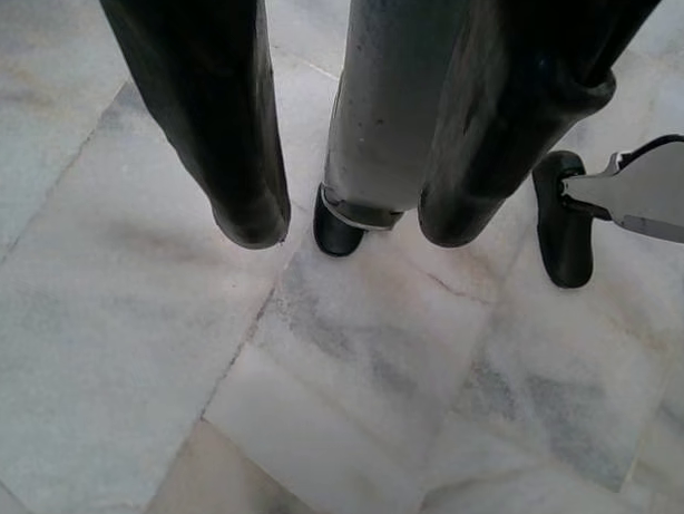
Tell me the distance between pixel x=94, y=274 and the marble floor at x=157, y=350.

0.124 m

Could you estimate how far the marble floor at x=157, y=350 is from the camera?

0.545 m

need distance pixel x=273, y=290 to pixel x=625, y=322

0.483 m

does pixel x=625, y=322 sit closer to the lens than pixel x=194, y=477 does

No

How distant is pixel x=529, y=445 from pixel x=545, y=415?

0.044 m

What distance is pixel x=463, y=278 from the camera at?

0.592 m

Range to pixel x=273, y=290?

0.566 m

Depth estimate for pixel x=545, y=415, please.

0.567 m

